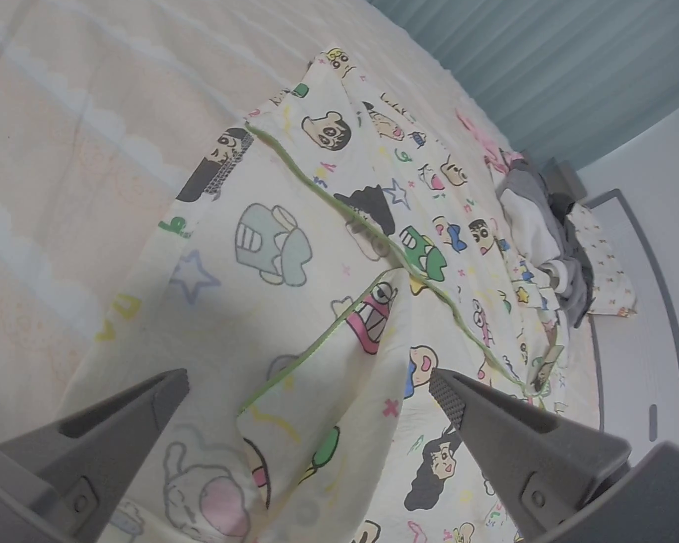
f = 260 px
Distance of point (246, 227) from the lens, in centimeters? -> about 12.1 cm
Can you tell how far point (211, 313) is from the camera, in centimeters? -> about 9.6 cm
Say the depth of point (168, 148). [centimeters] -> about 11.0 cm
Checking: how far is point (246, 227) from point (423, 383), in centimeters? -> about 14.4 cm
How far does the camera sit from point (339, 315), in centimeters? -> about 13.6 cm
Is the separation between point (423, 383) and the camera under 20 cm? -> yep
